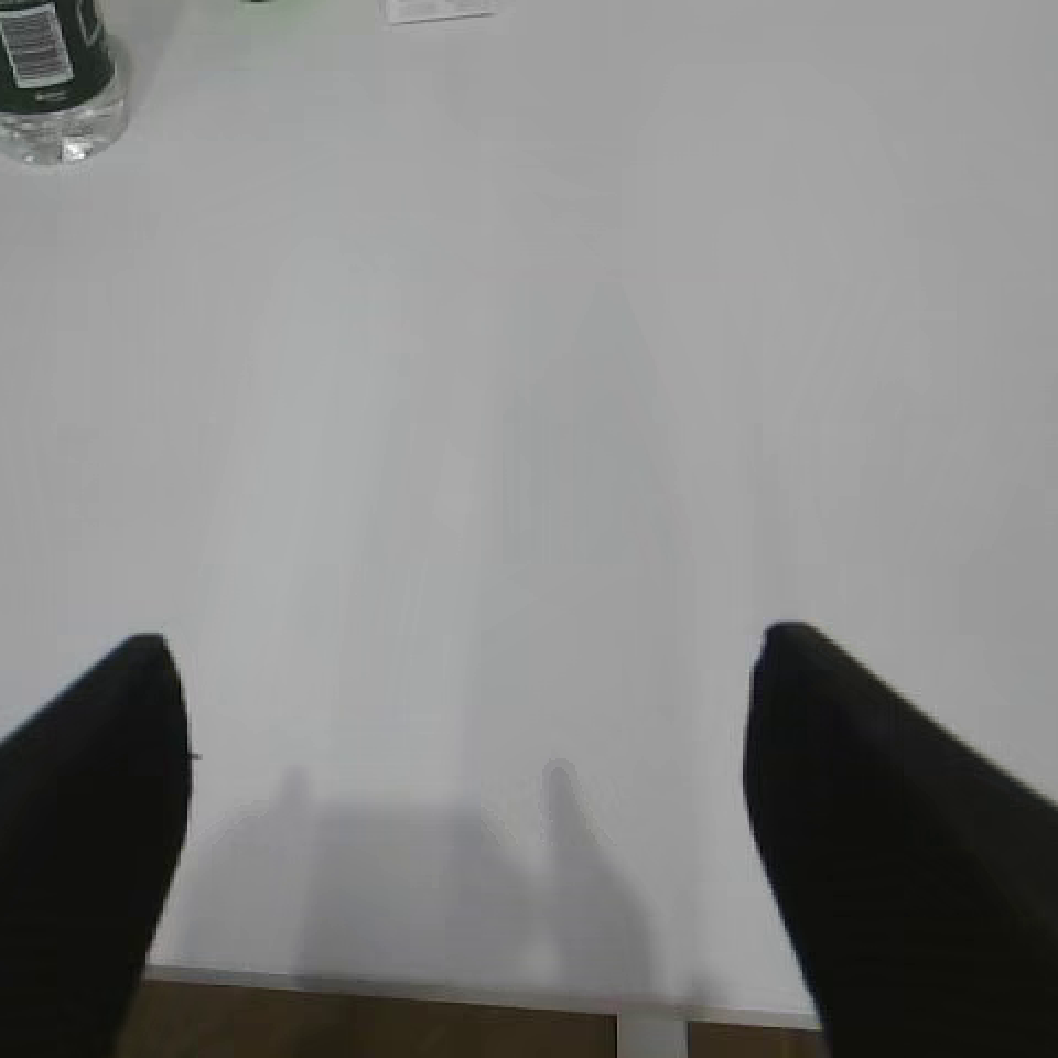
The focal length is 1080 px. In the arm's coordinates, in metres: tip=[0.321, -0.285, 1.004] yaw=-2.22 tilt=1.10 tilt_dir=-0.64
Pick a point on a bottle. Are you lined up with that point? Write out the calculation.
Bottle: at (42, 67)
Spot straight below the gripper: (481, 1046)
Offset right in the picture: about -0.152 m
Offset up in the picture: about 0.311 m
Picture right, in the arm's axes = (cos(yaw), sin(yaw)) = (cos(-2.22), sin(-2.22)) = (-0.605, -0.797)
Picture up, in the arm's axes = (-sin(yaw), cos(yaw)) = (0.797, -0.605)
Move = offset right * picture right + offset up * picture up = -0.152 * (-0.605, -0.797) + 0.311 * (0.797, -0.605) = (0.340, -0.067) m
New position = tip + move = (0.321, -0.285) + (0.340, -0.067) = (0.661, -0.352) m
Distance to move = sqrt(0.340^2 + (-0.067)^2) = 0.347 m
Lined up (within 0.02 m)? 0.347 >= 0.02, so no
